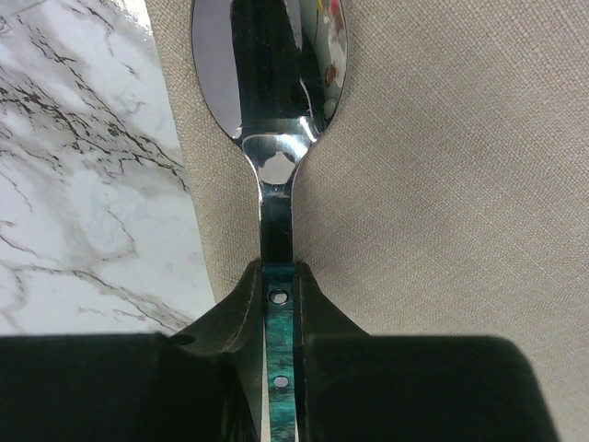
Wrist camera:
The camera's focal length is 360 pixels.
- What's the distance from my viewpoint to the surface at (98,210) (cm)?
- 14.3 centimeters.
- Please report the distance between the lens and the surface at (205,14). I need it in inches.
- 3.7 inches.
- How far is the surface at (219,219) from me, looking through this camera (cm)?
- 14.0 centimeters.
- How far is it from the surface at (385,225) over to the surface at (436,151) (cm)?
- 3.3 centimeters.
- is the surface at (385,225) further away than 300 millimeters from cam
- No.
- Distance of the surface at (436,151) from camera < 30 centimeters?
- Yes.
